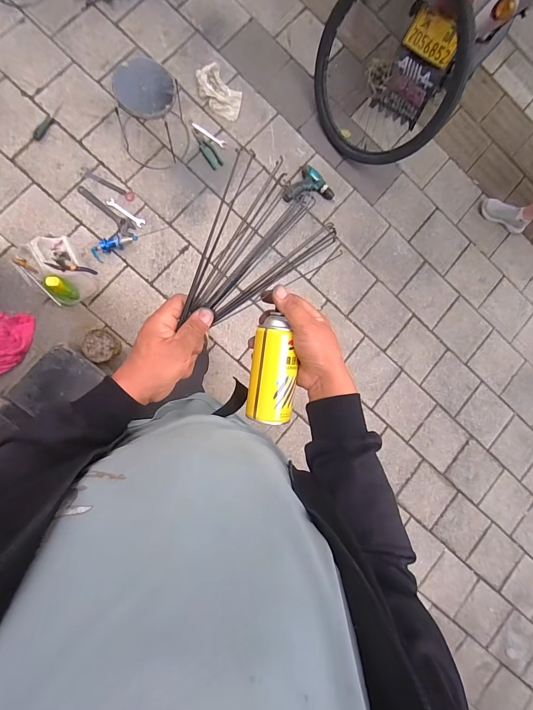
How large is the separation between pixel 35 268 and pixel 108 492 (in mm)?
1157

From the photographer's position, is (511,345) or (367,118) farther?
(511,345)

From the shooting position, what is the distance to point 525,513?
1689mm

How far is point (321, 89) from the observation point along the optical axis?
1453 mm

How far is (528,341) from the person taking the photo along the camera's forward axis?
5.541ft

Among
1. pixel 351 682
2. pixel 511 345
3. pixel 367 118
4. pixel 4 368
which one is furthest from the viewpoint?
pixel 511 345

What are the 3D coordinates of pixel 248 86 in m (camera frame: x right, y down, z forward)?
(-0.080, -1.192, 1.503)

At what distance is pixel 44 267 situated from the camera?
106.8 centimetres

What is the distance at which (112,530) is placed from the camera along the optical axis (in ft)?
0.67

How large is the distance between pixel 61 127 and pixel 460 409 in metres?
2.17

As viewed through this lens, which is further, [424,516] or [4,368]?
[424,516]

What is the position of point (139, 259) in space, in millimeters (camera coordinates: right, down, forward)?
(-536, -402, 1432)

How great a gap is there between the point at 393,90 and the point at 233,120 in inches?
26.62

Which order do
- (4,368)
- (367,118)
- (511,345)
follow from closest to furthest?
(4,368) < (367,118) < (511,345)

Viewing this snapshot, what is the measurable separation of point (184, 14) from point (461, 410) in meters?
2.17

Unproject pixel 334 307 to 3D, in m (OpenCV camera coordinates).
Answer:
(0.315, -0.222, 1.575)

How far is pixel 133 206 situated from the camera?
143.2cm

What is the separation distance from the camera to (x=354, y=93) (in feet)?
5.14

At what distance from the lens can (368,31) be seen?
63.04 inches

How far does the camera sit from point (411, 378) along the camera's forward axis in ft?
5.35

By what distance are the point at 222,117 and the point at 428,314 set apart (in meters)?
1.31

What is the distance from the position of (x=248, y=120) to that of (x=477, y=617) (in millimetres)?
2540
